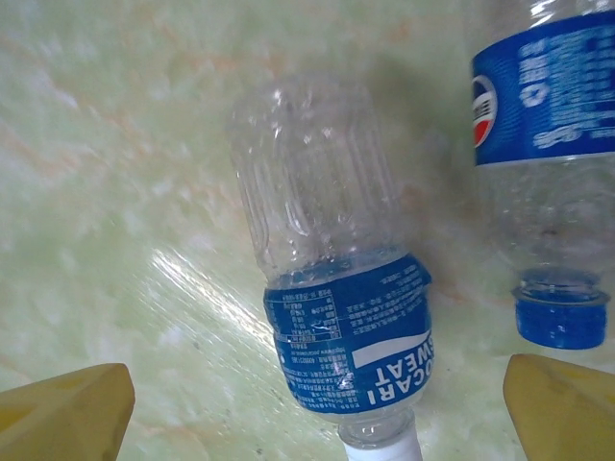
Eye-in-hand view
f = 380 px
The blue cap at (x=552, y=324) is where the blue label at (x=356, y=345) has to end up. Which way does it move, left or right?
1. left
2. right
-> 2
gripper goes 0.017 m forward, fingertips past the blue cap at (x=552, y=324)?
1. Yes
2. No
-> 2
